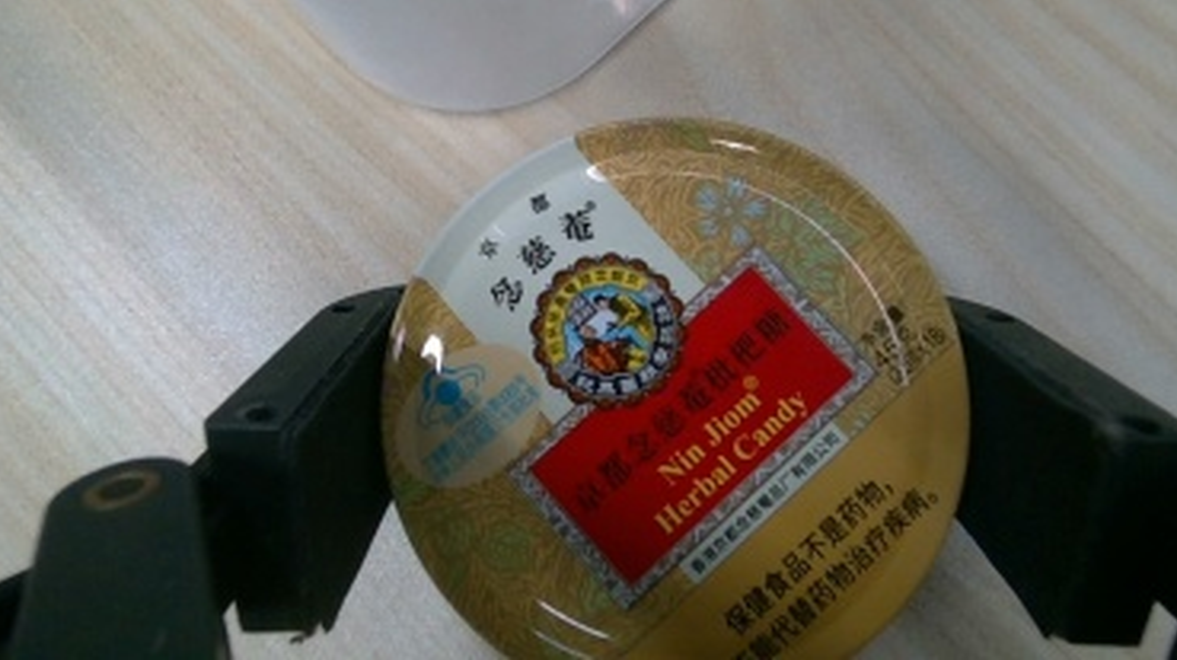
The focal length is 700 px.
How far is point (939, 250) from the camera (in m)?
0.107
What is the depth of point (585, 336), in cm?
7.2
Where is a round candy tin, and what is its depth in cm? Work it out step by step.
Pixel: (677, 374)
Edge pixels: (387, 388), (964, 388)
Size in the image = 964 - 387 = 577 px
Physical size ≈ 5.9 cm
Distance from the camera = focal length · physical size / size in the image = 700 · 5.9 / 577 = 7.2 cm
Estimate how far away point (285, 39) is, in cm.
11.3
